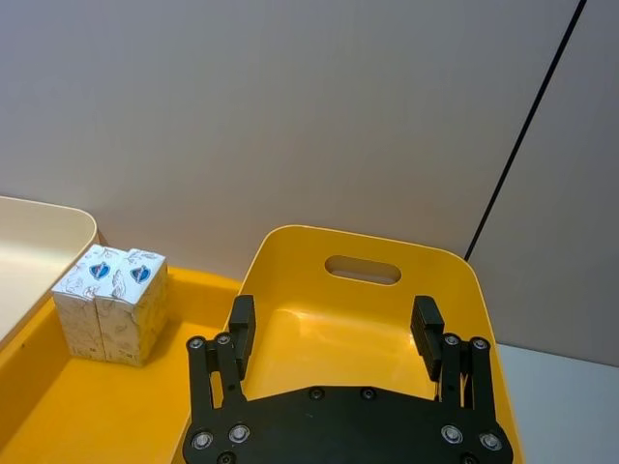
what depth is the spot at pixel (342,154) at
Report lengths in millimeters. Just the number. 330
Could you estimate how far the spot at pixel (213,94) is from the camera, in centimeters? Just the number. 31.7
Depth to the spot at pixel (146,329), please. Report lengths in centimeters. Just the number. 34.9
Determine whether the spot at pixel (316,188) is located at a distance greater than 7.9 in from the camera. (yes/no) Yes
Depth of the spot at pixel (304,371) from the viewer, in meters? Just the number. 0.386
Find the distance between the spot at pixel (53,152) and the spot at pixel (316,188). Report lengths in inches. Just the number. 10.8
